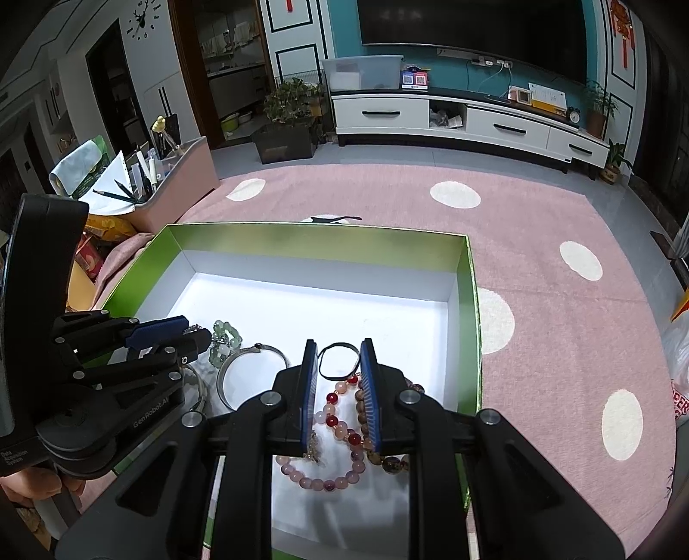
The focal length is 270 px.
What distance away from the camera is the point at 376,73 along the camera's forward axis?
121.3cm

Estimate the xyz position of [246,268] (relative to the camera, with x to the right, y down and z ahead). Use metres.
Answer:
(-0.089, -0.011, 0.241)

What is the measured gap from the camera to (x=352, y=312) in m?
0.217

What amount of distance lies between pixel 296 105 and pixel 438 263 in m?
1.827

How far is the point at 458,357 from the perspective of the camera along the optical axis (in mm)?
142

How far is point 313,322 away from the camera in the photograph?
0.704 ft

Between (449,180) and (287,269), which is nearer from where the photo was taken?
(287,269)

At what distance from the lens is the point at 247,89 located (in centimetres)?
257.9

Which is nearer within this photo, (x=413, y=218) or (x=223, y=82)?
(x=413, y=218)

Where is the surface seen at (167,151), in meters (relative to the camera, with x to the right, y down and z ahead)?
(-0.324, -0.240, 0.374)

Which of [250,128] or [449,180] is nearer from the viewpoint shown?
[449,180]

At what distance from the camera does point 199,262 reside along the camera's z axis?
0.840ft

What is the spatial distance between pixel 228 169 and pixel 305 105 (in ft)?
2.335

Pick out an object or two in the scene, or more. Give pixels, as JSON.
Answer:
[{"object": "thin black ring", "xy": [339, 361]}]

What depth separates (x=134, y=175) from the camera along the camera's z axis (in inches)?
12.78

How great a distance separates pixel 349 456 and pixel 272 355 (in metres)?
0.097

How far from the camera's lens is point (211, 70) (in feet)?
7.625

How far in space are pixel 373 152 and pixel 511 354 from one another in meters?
1.578
